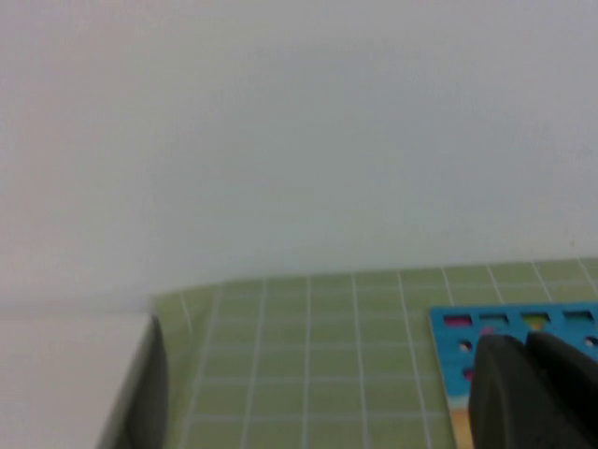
The actual distance between pixel (308, 257) and pixel (548, 161) is close to 26.7 cm.
The actual distance between pixel (409, 256) and pixel (24, 354) is close to 43.1 cm.
The actual distance between pixel (343, 163) and pixel (218, 106) is close to 13.6 cm.
From the viewpoint of this photo, pixel (24, 354) is 61.5 cm away.
The camera is separated from pixel (409, 256) by 63.9 cm.
Pixel (308, 257) and pixel (103, 418) differ in depth, and the closer of them is pixel (103, 418).
